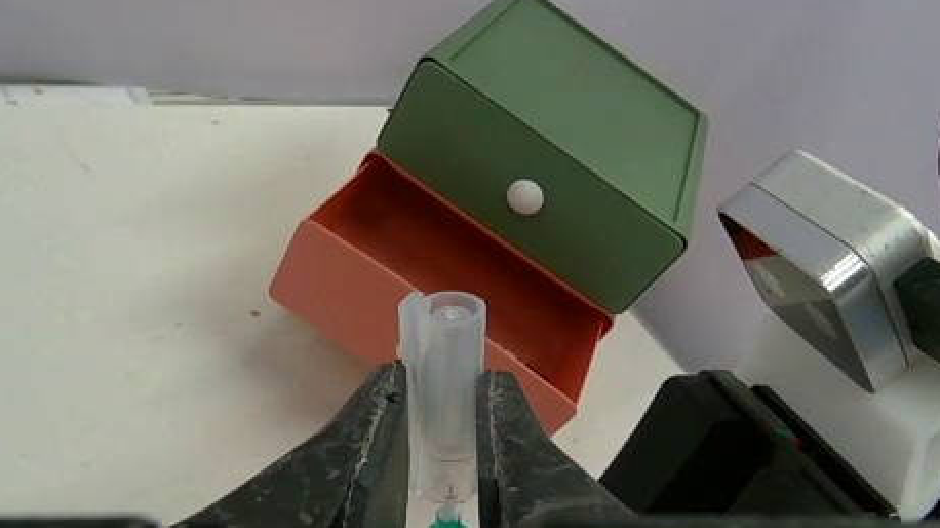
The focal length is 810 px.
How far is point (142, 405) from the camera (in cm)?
47.0
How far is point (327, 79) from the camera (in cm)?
81.5
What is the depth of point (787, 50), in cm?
73.3
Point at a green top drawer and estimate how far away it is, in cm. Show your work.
Location: (520, 99)
Endpoints: (431, 53), (688, 237)
Size in pixels = sqrt((688 - 431)**2 + (237 - 53)**2) = 316 px
Actual size ~ 18.0 cm
Distance = focal length * actual size / size in pixels = 810 * 18.0 / 316 = 46.1 cm
